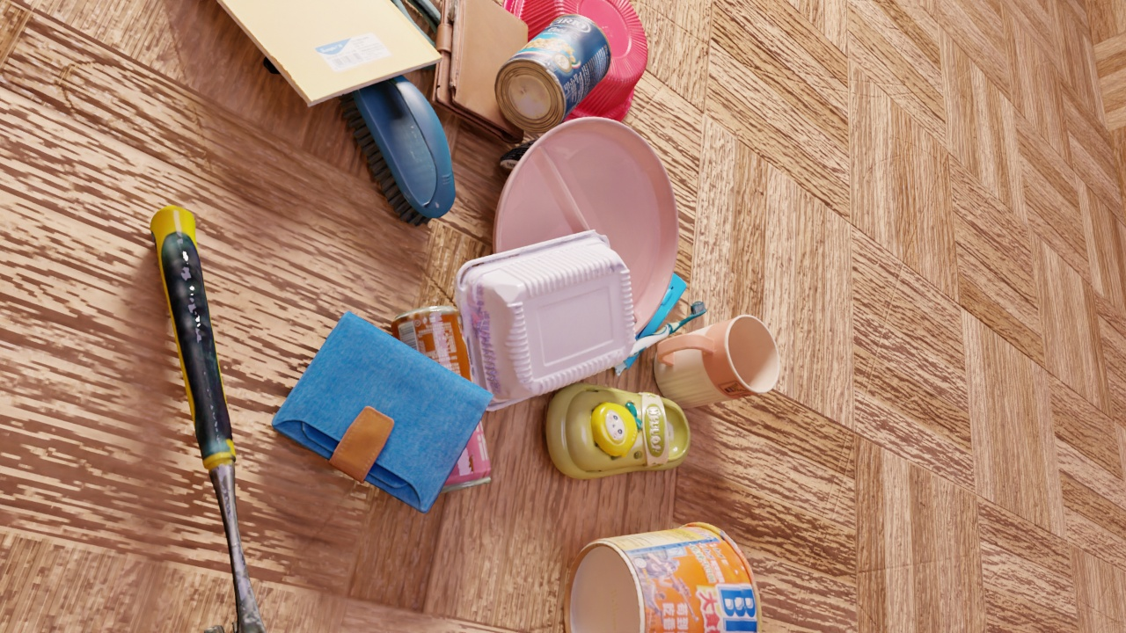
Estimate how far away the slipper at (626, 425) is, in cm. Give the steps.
Edges: (544, 430), (690, 430)
Physical span parallel to the image plane ≈ 14.0 cm
Span in pixels = 690 - 544 = 146 px
Focal length ≈ 810 px
Distance = focal length × physical span / span in pixels = 810 × 14.0 / 146 = 77.7 cm
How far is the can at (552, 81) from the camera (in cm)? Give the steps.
Edges: (506, 119), (598, 27)
Physical span parallel to the image plane ≈ 12.4 cm
Span in pixels = √((598 - 506)² + (119 - 27)²) = 130 px
Distance = focal length × physical span / span in pixels = 810 × 12.4 / 130 = 77.3 cm
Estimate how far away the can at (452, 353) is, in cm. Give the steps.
Edges: (422, 307), (462, 488)
Physical span parallel to the image plane ≈ 15.1 cm
Span in pixels = √((462 - 422)² + (488 - 307)²) = 185 px
Distance = focal length × physical span / span in pixels = 810 × 15.1 / 185 = 66.1 cm
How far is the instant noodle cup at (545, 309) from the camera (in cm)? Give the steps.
Edges: (463, 335), (632, 293)
Physical span parallel to the image plane ≈ 15.5 cm
Span in pixels = √((632 - 463)² + (335 - 293)²) = 174 px
Distance = focal length × physical span / span in pixels = 810 × 15.5 / 174 = 72.2 cm
